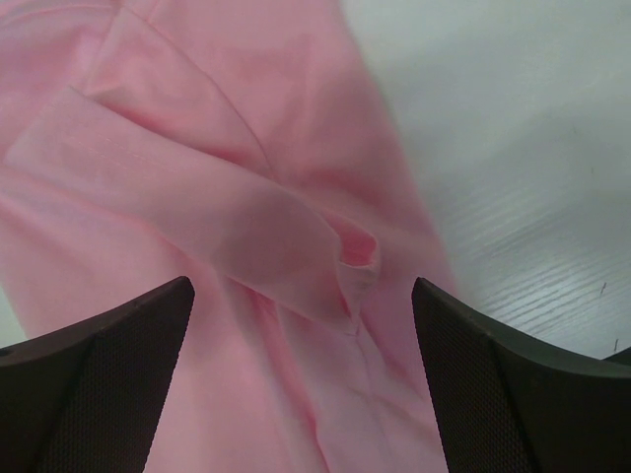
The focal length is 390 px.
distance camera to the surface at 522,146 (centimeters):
21
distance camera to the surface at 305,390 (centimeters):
19
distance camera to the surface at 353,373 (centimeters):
19
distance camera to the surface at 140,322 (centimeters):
11
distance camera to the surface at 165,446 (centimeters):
19
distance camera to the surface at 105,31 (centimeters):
18
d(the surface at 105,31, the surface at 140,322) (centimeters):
15
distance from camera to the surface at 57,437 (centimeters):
7
